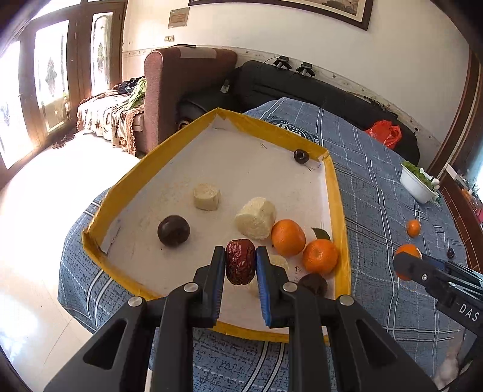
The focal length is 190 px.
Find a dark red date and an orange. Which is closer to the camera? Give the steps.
Dark red date: pixel (240, 251), depth: about 10.9 cm
Orange: pixel (287, 234), depth: about 16.8 cm
Comparison: 10.9 < 16.8
Closer to the camera: dark red date
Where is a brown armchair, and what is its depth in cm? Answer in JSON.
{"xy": [175, 71], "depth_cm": 96.5}
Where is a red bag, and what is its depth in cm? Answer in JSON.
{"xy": [383, 131], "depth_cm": 88.1}
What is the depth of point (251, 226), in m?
0.18
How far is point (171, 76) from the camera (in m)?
0.97
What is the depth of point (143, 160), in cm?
17.5
